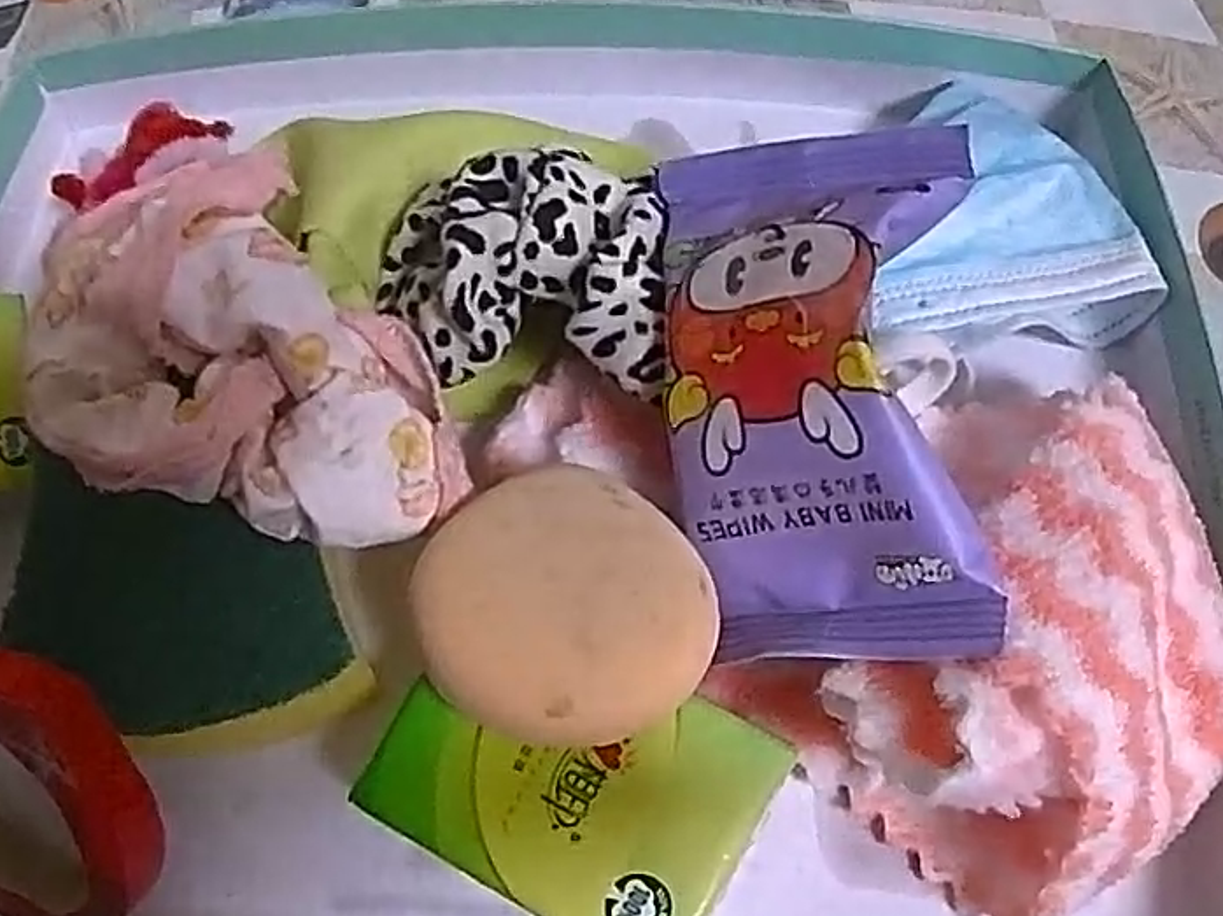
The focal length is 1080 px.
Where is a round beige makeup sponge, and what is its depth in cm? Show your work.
Pixel: (563, 622)
Endpoints: (421, 655), (703, 566)
Apparent size = √((703 − 421)² + (655 − 566)²) = 296 px
True size ≈ 4.9 cm
Distance from the camera = focal length × true size / apparent size = 1080 × 4.9 / 296 = 17.9 cm
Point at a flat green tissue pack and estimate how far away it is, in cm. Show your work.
Pixel: (572, 806)
Endpoints: (411, 689), (732, 875)
Apparent size = √((732 − 411)² + (875 − 689)²) = 371 px
True size ≈ 6.2 cm
Distance from the camera = focal length × true size / apparent size = 1080 × 6.2 / 371 = 18.0 cm
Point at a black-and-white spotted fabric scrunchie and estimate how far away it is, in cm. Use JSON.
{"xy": [528, 254], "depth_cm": 18.9}
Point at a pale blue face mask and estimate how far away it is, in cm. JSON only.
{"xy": [1018, 246], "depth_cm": 21.2}
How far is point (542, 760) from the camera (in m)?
0.178
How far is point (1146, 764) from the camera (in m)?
0.156
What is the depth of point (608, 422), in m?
0.209
